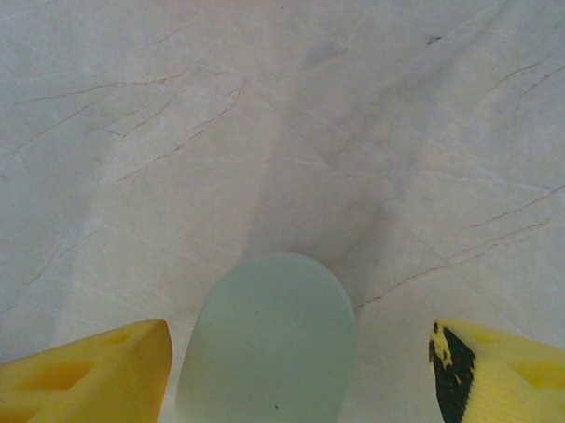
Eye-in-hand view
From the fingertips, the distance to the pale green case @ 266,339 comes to 0.9 centimeters.
